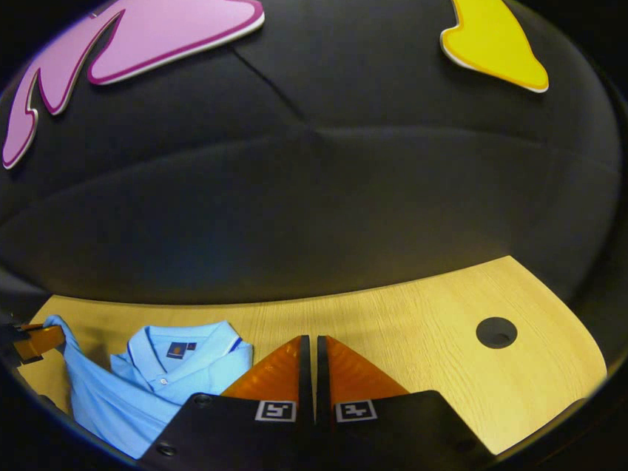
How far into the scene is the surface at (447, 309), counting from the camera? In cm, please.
Depth: 25.2cm.

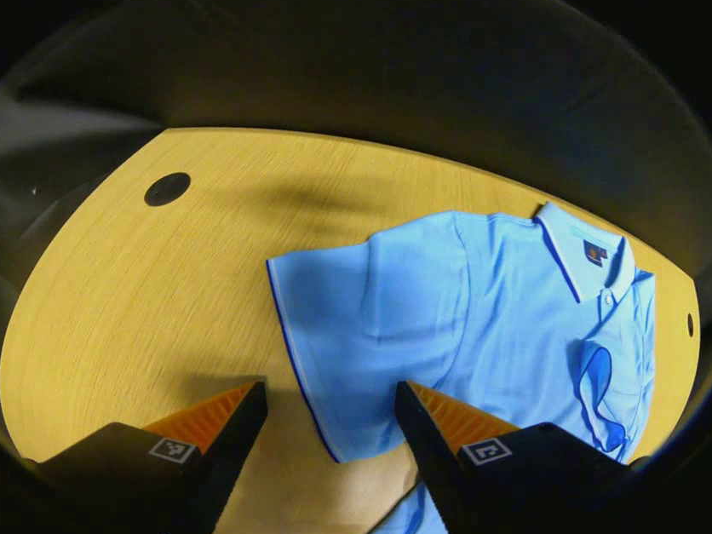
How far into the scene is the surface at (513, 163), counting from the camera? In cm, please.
Depth: 24.2cm.

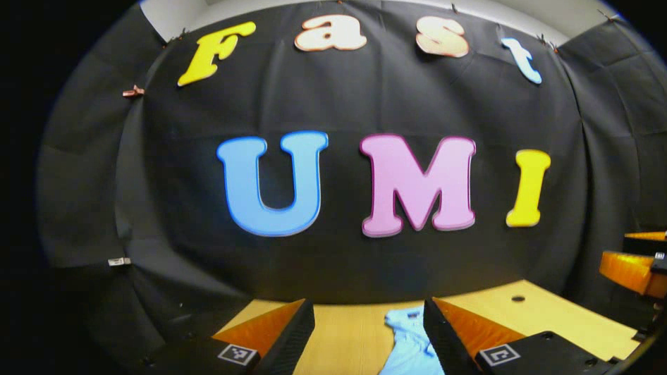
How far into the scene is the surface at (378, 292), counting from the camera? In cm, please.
Depth: 64.0cm.

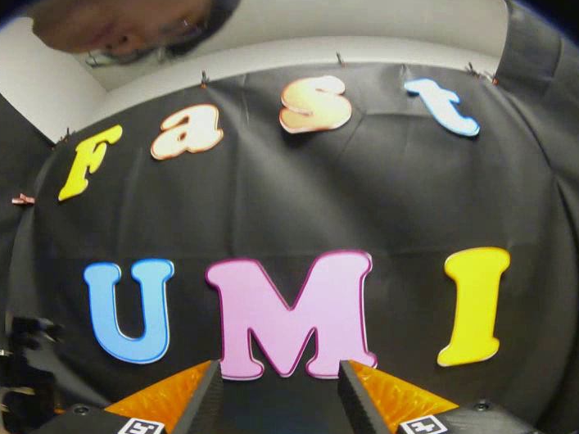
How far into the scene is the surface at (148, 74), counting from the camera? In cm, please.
Depth: 197.6cm.

